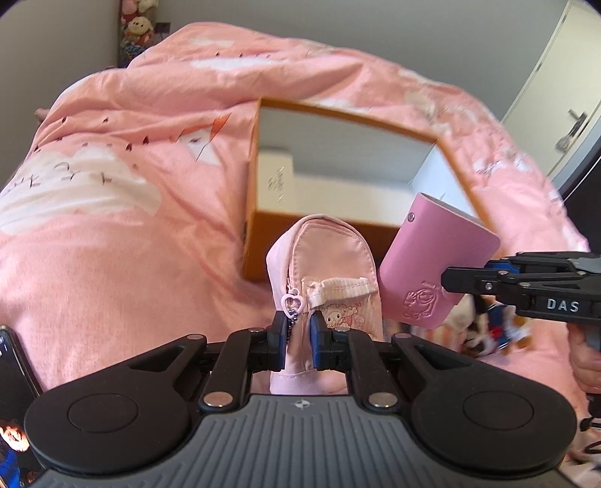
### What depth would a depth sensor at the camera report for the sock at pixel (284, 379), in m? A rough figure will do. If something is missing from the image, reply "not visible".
not visible

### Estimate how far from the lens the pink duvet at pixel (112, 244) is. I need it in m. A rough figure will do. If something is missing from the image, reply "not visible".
0.17 m

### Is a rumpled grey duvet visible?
No

